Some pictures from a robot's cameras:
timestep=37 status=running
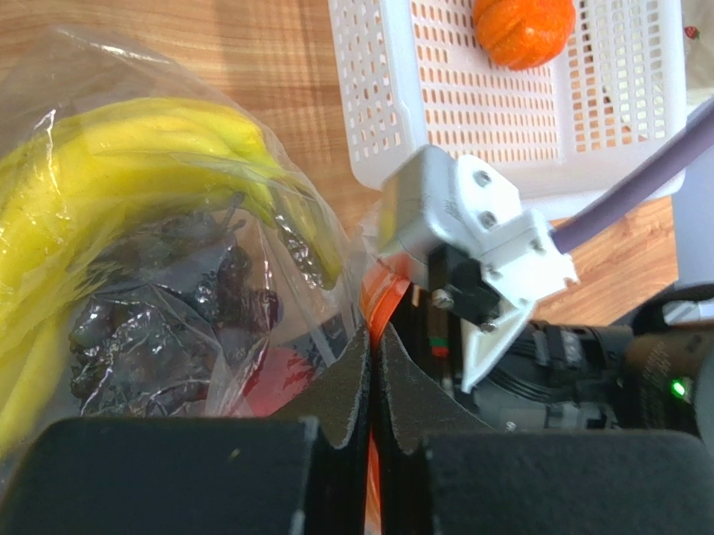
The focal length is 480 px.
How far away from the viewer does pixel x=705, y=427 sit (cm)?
12.5 cm.
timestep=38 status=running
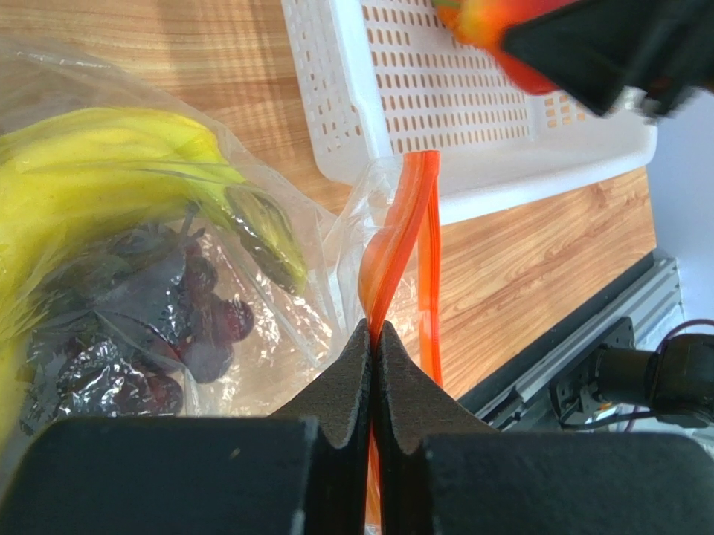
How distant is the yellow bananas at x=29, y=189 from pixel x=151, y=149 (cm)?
5.0 cm.
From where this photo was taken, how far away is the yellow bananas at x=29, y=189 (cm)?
20.0 cm.
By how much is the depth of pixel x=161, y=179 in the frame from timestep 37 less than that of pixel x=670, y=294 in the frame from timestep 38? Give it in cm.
48.1 cm.
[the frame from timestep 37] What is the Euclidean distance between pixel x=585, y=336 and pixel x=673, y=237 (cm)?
59.4 cm.
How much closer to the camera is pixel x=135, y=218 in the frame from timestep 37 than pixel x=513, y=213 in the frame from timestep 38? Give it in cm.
22.8 cm.
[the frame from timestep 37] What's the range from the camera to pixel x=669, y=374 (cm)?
14.4 cm.
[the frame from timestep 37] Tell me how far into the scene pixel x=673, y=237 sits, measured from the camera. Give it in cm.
67.4 cm.
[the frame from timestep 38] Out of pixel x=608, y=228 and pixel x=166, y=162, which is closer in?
Pixel x=166, y=162.
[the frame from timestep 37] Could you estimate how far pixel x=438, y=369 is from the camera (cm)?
17.3 cm.
